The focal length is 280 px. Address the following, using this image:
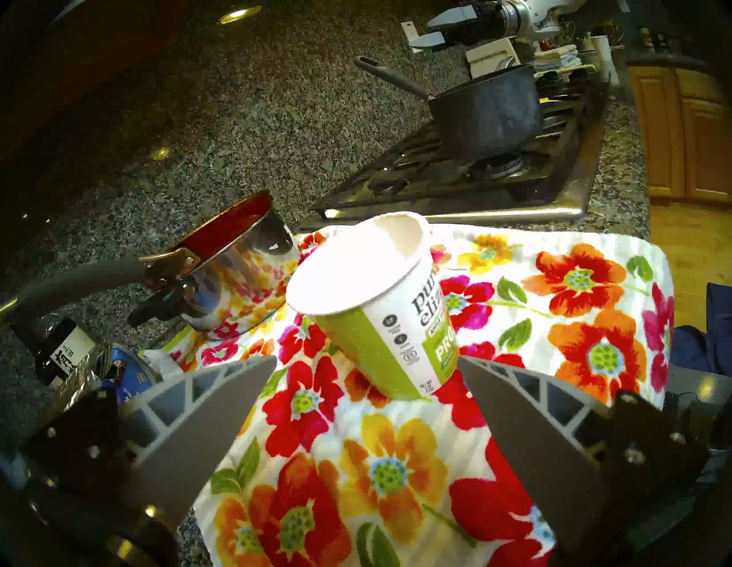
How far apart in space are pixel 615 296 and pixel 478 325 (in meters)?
0.091

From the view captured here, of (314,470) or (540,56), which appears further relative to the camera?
(540,56)

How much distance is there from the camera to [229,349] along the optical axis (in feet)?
1.061

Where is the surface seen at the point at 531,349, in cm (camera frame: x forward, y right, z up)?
(16.0, 10.0, -3.9)

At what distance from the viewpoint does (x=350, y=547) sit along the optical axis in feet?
0.382

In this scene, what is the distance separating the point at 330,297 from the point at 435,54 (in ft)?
3.819

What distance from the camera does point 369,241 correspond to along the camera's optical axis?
182mm

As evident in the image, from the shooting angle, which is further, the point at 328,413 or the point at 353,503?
the point at 328,413

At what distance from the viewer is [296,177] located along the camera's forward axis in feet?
2.096

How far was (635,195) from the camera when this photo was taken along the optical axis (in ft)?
0.714

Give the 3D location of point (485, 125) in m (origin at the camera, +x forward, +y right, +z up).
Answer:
(0.308, 0.143, 0.189)

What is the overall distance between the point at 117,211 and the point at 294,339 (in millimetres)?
431

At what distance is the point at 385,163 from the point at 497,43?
2.798 ft

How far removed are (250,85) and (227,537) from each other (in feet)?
2.374

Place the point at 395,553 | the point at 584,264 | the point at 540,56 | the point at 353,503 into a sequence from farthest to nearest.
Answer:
the point at 540,56 > the point at 584,264 > the point at 353,503 > the point at 395,553

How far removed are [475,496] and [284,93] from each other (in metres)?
0.752

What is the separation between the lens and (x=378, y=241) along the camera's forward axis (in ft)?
0.589

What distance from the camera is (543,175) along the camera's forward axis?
258 millimetres

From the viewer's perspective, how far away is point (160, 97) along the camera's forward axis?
0.429 m

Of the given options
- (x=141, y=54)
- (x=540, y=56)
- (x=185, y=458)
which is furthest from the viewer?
(x=540, y=56)

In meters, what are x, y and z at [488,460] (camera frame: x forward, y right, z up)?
(0.126, 0.060, -0.086)

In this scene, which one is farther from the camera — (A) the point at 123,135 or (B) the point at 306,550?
(A) the point at 123,135

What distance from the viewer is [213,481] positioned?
170 millimetres
